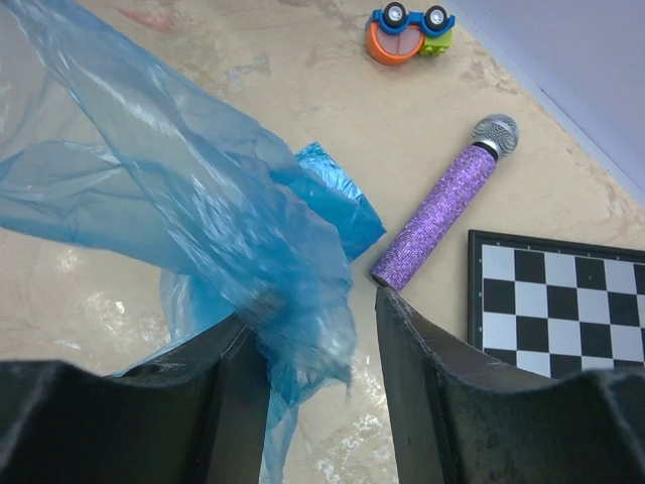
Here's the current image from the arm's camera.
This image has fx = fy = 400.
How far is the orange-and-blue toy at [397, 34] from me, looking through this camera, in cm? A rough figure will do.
44 cm
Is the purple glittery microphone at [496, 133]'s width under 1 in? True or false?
false
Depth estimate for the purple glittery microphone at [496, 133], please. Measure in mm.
426 mm
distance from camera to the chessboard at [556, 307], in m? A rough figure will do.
0.41 m
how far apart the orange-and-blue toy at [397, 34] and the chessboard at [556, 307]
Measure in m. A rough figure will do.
0.34 m
